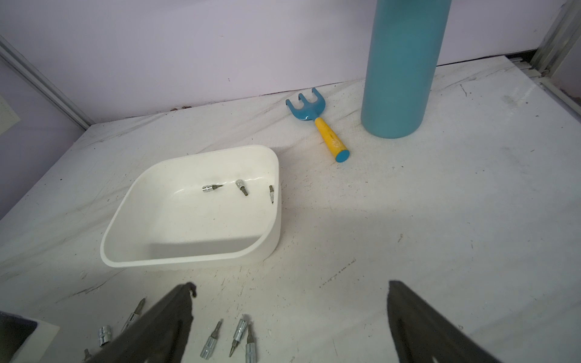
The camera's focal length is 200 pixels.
The yellow handle: still ahead of the fingertips after they advance 42 centimeters in the direction they face? (Y/N) N
In the tool frame, where vertically is the blue vase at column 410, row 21 compared with the gripper's line of pointing, in centimeters? Answer in a sentence. Go 13.2 centimeters up.
For alignment with the blue vase, what lateral step should the arm take, in centimeters? Tell me briefly. Best guess: 13.7 centimeters right.
Does the yellow handle lie on the left-hand or right-hand side of the gripper? Tell me briefly. Going by the photo, right.
